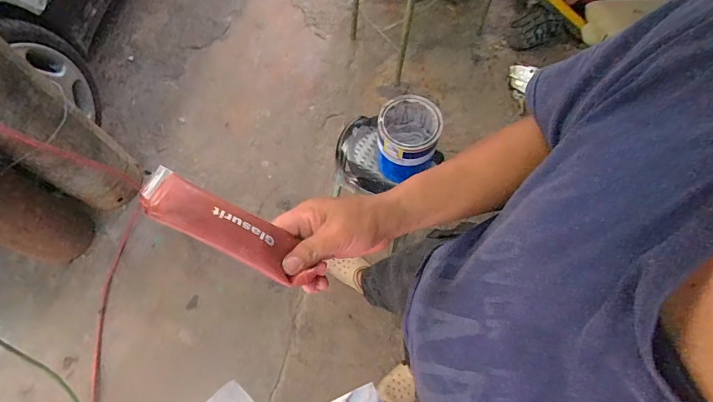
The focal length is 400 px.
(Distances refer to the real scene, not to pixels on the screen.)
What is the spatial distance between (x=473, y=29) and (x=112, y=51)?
1.750 metres

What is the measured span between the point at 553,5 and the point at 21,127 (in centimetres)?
233.8

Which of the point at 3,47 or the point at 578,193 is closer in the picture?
the point at 578,193

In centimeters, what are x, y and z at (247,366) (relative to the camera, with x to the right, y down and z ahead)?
(-36.6, 55.7, 132.9)

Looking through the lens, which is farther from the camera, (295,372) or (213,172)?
(213,172)

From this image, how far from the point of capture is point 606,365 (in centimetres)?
24.8

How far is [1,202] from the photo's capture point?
46.49 inches

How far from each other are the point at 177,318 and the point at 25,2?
124.0 centimetres

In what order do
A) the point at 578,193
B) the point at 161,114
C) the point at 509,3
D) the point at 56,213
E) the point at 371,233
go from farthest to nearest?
1. the point at 509,3
2. the point at 161,114
3. the point at 56,213
4. the point at 371,233
5. the point at 578,193

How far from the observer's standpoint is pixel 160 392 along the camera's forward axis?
1.380 m

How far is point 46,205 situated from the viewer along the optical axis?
4.471ft

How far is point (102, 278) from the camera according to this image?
1.517m

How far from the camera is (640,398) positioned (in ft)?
0.744

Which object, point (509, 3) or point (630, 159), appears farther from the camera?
point (509, 3)

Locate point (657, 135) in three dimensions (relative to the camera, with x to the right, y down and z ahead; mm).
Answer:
(185, -40, 243)

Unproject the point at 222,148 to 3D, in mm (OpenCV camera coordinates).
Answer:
(-568, -222, 1674)

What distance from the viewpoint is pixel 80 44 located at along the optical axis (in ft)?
5.286

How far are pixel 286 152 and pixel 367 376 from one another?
941 millimetres

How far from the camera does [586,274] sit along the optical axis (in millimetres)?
267

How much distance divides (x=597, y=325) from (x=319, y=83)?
5.704ft

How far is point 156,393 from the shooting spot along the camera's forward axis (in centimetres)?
137.6

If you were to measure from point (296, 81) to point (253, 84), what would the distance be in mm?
211

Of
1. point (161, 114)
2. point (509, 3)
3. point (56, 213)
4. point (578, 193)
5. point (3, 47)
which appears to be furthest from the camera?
point (509, 3)
